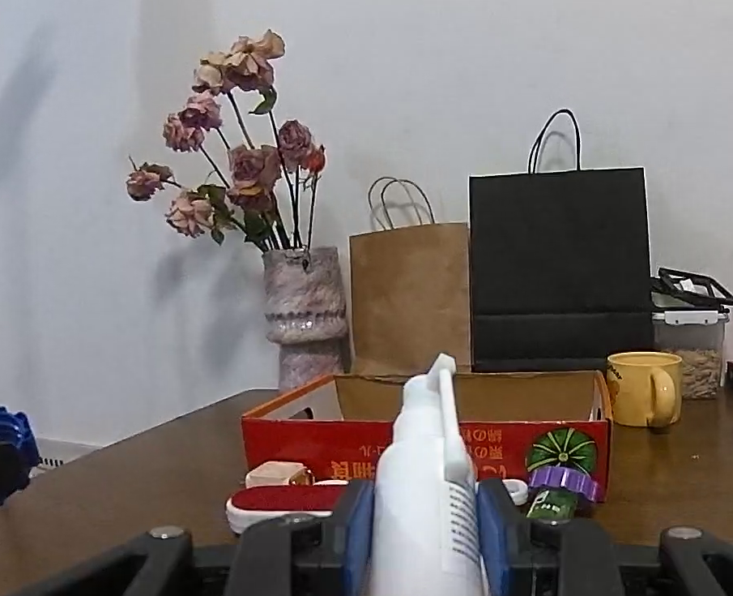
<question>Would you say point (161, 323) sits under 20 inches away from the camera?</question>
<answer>no</answer>
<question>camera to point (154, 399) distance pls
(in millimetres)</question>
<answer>1214 millimetres, roughly.</answer>
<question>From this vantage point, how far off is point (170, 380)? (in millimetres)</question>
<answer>Roughly 1193 millimetres.</answer>
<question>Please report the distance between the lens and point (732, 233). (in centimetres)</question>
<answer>That's 79.5 centimetres.</answer>
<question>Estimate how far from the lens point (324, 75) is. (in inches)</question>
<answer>Maybe 40.3 inches.</answer>
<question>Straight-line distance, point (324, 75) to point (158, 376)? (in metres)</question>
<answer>I get 0.682 metres.</answer>
